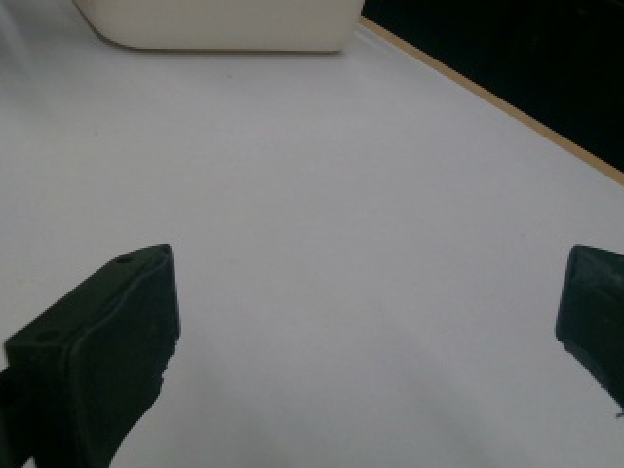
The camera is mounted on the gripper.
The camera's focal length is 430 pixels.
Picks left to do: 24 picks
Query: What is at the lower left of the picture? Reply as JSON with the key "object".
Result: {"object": "dark gripper finger"}
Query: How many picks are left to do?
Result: 24 picks
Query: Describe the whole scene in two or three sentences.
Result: A plain, pale tabletop fills most of the view, with the dark fingers of a gripper reaching in from the left and right. The lower part of a cream-coloured object with rounded corners rests at the top. The table has a tan edge, and beyond it the upper right corner is very dark.
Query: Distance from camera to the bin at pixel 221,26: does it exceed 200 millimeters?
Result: Yes
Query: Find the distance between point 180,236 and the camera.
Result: 199 millimeters
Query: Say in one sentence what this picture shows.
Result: It shows an open gripper over a mostly bare, light-coloured table, with part of a cream-coloured object at the top.
